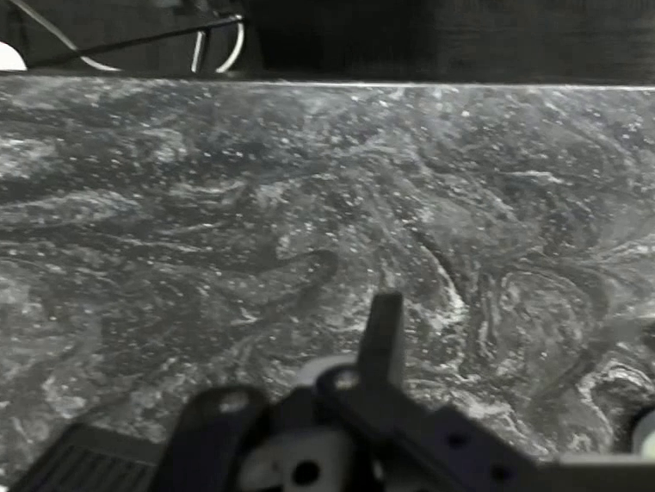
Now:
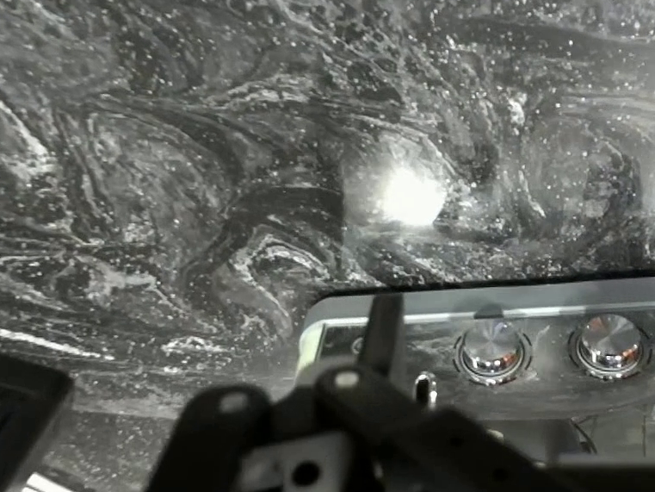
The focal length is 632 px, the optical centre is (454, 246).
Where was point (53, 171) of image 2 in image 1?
[462, 321]
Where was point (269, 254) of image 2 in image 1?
[610, 376]
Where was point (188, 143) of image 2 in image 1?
[573, 290]
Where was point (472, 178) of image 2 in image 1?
out of view
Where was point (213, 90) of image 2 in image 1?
[603, 248]
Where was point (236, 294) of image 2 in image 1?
[573, 415]
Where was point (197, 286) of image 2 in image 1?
[543, 411]
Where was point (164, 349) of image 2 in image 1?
hidden
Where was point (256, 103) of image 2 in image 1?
[631, 256]
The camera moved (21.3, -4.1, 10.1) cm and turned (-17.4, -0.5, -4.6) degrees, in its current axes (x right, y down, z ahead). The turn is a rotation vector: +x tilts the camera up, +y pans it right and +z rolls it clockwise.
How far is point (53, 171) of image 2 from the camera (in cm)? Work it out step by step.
In image 1: (462, 321)
Lens distortion: small
Without the rotation = (462, 321) rotated by (17.4, 0.5, 4.6) degrees = (469, 128)
Shift in x = 469 - 53 = 416 px
Pixels from centre = 469 - 454 = 15 px
Depth = (focal length * move right - pixels from centre * move ahead) / shift = (632 * 21.3 - 15 * 10.1) / 416 = (13461.6 - 151.5) / 416 = 13310.1 / 416 = 32.0 cm
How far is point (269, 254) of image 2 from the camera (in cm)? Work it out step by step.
In image 1: (610, 376)
Lens distortion: small
Without the rotation = (610, 376) rotated by (17.4, 0.5, 4.6) degrees = (610, 194)
Shift in x = 610 - 269 = 341 px
Pixels from centre = 610 - 454 = 156 px
Depth = (focal length * move right - pixels from centre * move ahead) / shift = (632 * 21.3 - 156 * 10.1) / 341 = (13461.6 - 1575.6) / 341 = 11886 / 341 = 34.9 cm
